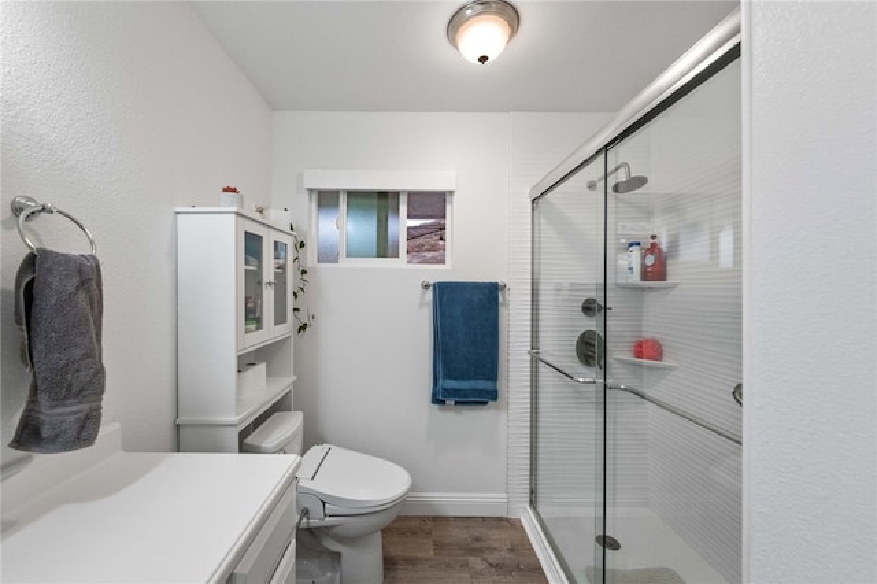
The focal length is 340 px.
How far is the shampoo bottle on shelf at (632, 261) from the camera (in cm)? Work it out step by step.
Opposite edges: (633, 241), (633, 281)
Real size ≈ 13.6 cm
Size in pixels = 281 - 241 = 40 px
Distance = focal length · real size / size in pixels = 340 · 13.6 / 40 = 115.6 cm
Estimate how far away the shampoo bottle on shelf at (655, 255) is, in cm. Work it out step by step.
Opposite edges: (653, 234), (653, 281)
Real size ≈ 14.8 cm
Size in pixels = 281 - 234 = 47 px
Distance = focal length · real size / size in pixels = 340 · 14.8 / 47 = 107.1 cm
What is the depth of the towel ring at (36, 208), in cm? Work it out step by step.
Opposite edges: (11, 200), (96, 254)
Real size ≈ 21.0 cm
Size in pixels = √((96 - 11)² + (254 - 200)²) = 101 px
Distance = focal length · real size / size in pixels = 340 · 21.0 / 101 = 70.7 cm
